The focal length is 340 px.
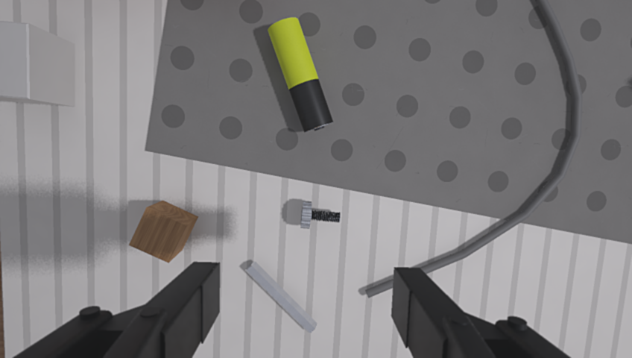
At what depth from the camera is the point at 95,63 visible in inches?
9.06

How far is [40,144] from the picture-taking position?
0.766 feet

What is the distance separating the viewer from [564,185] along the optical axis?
0.843ft

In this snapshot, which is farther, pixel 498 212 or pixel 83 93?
pixel 498 212

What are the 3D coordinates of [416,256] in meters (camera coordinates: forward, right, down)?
(0.257, 0.076, 0.058)

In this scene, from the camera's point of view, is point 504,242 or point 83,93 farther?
point 504,242

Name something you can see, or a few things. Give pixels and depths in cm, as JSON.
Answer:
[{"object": "bolt", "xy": [316, 215], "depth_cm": 23.7}, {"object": "battery", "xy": [299, 74], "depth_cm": 21.7}, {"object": "cube", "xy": [163, 230], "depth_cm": 21.7}]

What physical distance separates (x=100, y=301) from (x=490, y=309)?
0.954ft

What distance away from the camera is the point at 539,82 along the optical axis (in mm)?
248

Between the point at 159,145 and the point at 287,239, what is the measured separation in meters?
0.111

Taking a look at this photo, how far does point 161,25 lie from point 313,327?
0.768ft

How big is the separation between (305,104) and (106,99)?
0.136 m

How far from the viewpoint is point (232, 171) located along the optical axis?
0.243 meters

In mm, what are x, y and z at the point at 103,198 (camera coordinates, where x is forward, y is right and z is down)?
(240, -148, 13)

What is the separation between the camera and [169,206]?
23.5 centimetres

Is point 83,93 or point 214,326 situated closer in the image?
point 83,93

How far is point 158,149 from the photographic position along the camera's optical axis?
23.7cm

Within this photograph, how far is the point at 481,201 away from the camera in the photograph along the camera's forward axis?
10.02 inches
